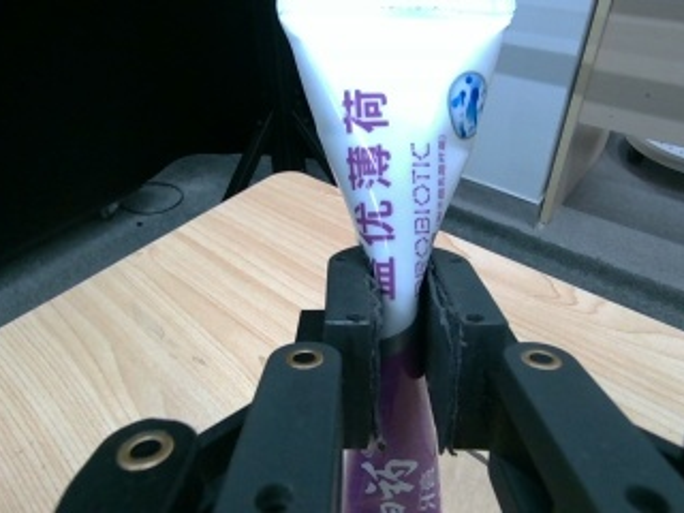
Question: Could you estimate how far the white-and-purple tube at (394, 137) is from the camera? Tell me briefly.
Answer: The white-and-purple tube at (394, 137) sits about 8.2cm away.

Question: Camera distance of the point at (372, 99)? Tell me briefly.
Answer: The camera is 8.0cm from the point at (372, 99).

